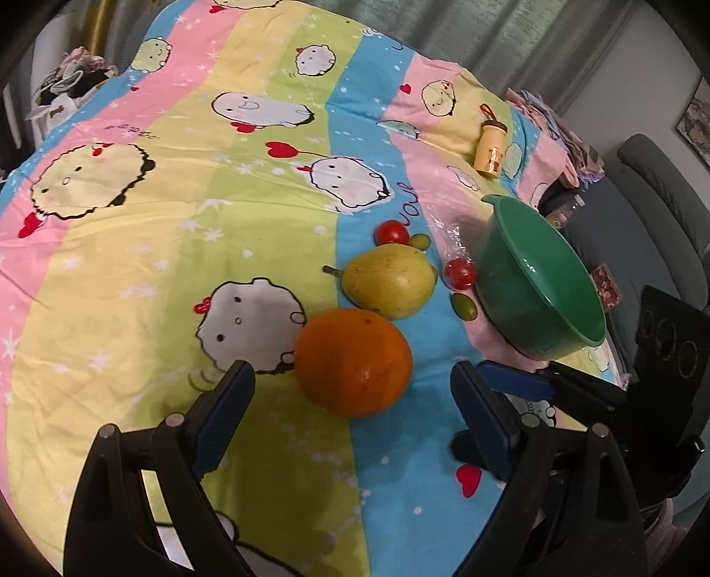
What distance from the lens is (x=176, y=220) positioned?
6.87 inches

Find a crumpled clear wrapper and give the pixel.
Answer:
[452,233]

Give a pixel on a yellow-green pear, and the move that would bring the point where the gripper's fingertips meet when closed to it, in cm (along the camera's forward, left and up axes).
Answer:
[390,279], offset (4.3, -2.2, 4.1)

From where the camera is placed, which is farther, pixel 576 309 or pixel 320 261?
pixel 576 309

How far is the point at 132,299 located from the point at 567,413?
292 millimetres

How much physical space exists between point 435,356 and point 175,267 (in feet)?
0.660

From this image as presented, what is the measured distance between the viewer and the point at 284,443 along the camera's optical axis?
0.411ft

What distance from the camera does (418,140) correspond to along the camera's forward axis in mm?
500

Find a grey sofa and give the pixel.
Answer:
(657,186)

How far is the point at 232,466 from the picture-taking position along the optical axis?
0.106 metres

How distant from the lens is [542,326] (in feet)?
0.656

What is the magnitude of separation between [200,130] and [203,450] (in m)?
0.336

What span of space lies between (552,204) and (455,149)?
47.5 centimetres

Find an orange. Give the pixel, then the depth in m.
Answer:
[354,361], 0.124 m

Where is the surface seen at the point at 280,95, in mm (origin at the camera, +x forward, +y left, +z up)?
(402, 142, 365)

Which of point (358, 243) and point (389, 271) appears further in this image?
point (358, 243)

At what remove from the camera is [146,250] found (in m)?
0.151

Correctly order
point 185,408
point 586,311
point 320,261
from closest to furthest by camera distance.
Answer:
point 185,408 < point 320,261 < point 586,311

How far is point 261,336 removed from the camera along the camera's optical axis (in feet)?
0.515

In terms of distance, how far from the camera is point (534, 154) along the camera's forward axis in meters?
0.599

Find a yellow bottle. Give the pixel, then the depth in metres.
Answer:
[489,149], 0.508 metres

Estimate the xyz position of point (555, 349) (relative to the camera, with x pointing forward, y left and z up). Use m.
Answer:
(0.205, -0.191, -0.057)

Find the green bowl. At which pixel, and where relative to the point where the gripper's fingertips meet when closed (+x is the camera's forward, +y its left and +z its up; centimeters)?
(545, 231), offset (18.3, -27.0, 11.9)
